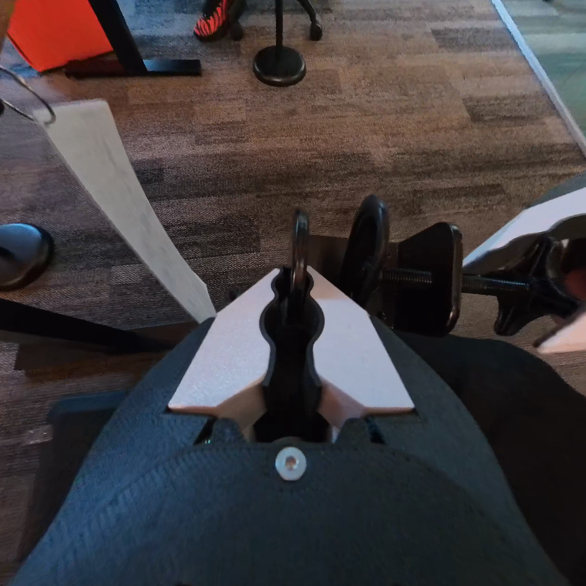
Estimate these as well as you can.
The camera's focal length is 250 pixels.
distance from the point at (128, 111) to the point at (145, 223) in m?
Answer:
0.984
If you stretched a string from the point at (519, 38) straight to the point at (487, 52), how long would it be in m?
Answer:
0.227
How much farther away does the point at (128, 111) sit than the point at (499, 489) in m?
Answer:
0.988
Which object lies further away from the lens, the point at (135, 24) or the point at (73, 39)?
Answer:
point at (135, 24)
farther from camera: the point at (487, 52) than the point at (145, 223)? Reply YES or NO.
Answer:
YES.
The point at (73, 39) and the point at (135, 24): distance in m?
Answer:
0.349
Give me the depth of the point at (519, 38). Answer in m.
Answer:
1.300
